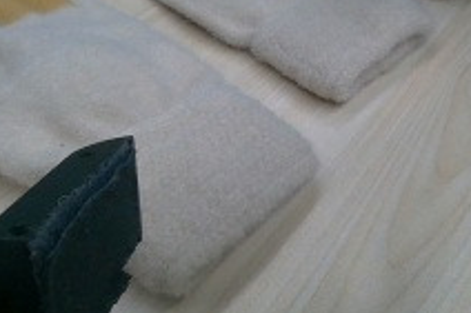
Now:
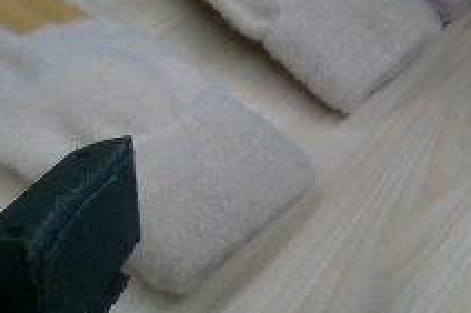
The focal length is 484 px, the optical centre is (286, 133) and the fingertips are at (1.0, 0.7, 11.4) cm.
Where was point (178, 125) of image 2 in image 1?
[170, 115]
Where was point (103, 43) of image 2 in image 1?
[88, 31]
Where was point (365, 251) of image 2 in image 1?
[375, 240]
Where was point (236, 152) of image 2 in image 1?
[233, 140]
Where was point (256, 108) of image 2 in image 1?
[253, 92]
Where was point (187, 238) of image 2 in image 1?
[182, 236]
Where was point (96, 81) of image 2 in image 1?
[80, 72]
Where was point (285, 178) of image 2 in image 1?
[286, 166]
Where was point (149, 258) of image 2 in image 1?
[142, 260]
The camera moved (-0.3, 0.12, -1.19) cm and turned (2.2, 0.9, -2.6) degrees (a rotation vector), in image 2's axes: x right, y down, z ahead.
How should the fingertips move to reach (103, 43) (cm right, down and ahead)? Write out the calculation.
Match in image 1: (88, 31)
Lens distortion: small
Without the rotation = (88, 31) rotated by (-2.2, -0.9, 2.6) degrees = (85, 41)
Disparity in x = 85 - 103 = -18 px
Pixels from centre = 85 - 286 = -201 px
Depth = (focal length * move right - pixels from centre * move ahead) / disparity = (484 * (-0.3) - (-201) * (-1.19)) / (-18) = (-145.2 - 239.19) / (-18) = -384.39 / (-18) = 21.4 cm
Right of the camera = (x - centre x) * depth / focal length = (103 - 286) * 21.4 / 484 = -8.1 cm
Down from the camera = (y - centre y) * depth / focal length = (43 - 133) * 21.4 / 484 = -4.0 cm
From the fingertips = (right, down, depth) - fingertips = (-8.1, -4.0, 21.4) - (1.0, 0.7, 11.4) = (-9.1, -4.7, 10.0) cm
Between the fingers? no
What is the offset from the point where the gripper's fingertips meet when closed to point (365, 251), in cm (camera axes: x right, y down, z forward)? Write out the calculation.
Match in image 1: (375, 240)
Lens distortion: small
Without the rotation = (375, 240) rotated by (-2.2, -0.9, 2.6) degrees = (363, 263)
Disparity in y = 263 - 251 = 12 px
Pixels from centre = 263 - 133 = 130 px
Depth = (focal length * move down - pixels from centre * move ahead) / disparity = (484 * 0.12 - 130 * (-1.19)) / 12 = (58.08 - (-154.7)) / 12 = 212.78 / 12 = 17.7 cm
Right of the camera = (x - centre x) * depth / focal length = (365 - 286) * 17.7 / 484 = 2.9 cm
Down from the camera = (y - centre y) * depth / focal length = (251 - 133) * 17.7 / 484 = 4.3 cm
From the fingertips = (right, down, depth) - fingertips = (2.9, 4.3, 17.7) - (1.0, 0.7, 11.4) = (1.9, 3.6, 6.3) cm
Between the fingers? no
